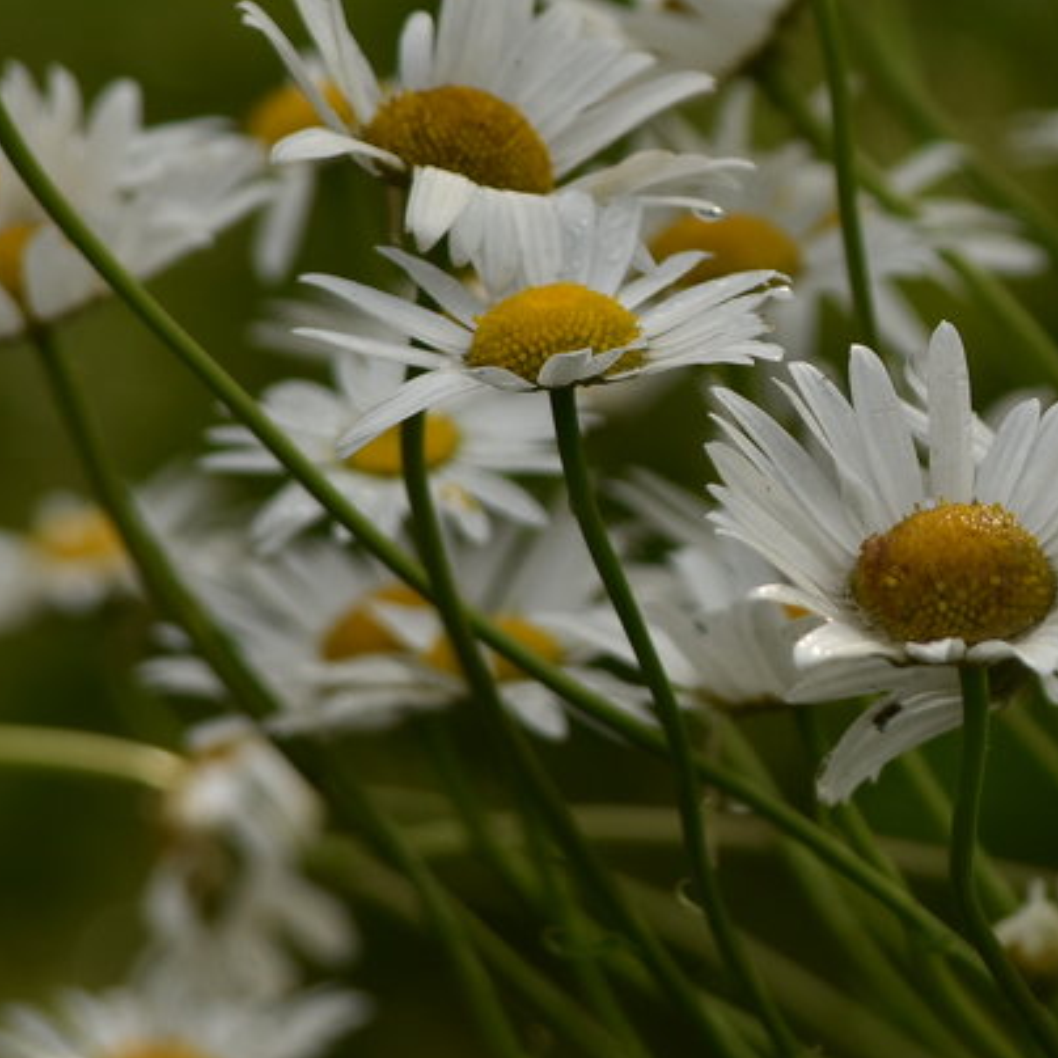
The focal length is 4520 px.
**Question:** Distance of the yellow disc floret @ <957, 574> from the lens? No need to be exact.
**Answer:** about 17 inches

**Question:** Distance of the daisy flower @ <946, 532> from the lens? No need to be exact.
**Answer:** about 17 inches

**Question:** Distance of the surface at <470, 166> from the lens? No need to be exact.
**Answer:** about 18 inches

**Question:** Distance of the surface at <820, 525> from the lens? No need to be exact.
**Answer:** about 17 inches

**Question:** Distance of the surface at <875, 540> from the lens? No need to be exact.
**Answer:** about 17 inches

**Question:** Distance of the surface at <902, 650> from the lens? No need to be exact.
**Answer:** about 16 inches

